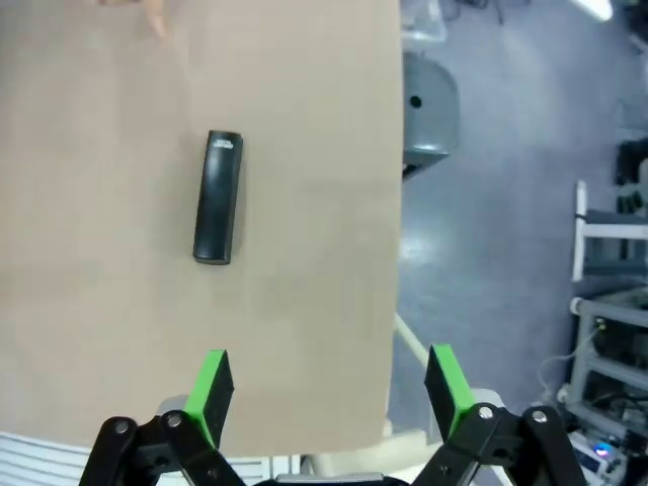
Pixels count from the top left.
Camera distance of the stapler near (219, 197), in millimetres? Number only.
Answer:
285
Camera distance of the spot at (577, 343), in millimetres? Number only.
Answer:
1467
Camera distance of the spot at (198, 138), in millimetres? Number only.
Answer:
320
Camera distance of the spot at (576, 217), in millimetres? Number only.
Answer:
1474
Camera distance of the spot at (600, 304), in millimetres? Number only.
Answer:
1360
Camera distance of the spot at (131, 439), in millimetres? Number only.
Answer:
88
